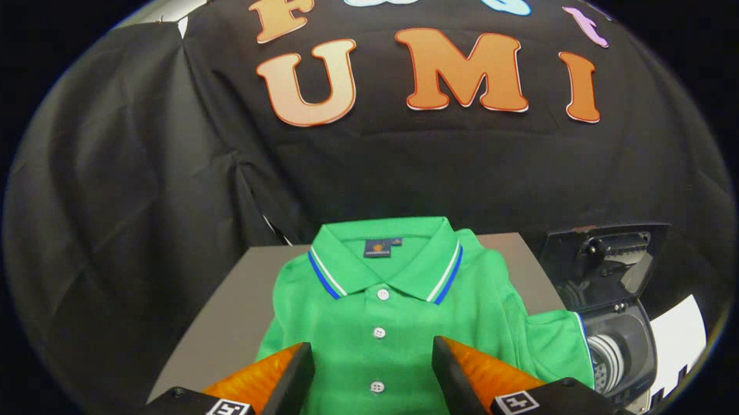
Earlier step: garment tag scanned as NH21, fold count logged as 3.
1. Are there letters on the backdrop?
Yes, there are
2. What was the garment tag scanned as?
The garment tag was scanned as NH21.
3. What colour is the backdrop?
Black
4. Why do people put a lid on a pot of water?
A lid traps heat so the water boils faster.
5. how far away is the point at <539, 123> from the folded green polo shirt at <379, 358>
roughly 86.3 cm
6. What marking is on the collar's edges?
The collar has white and blue stripes along its edges.
